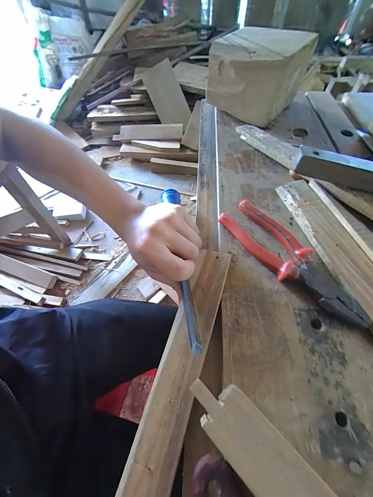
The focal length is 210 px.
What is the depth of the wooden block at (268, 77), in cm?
40.9
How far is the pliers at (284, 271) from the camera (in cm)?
23.7
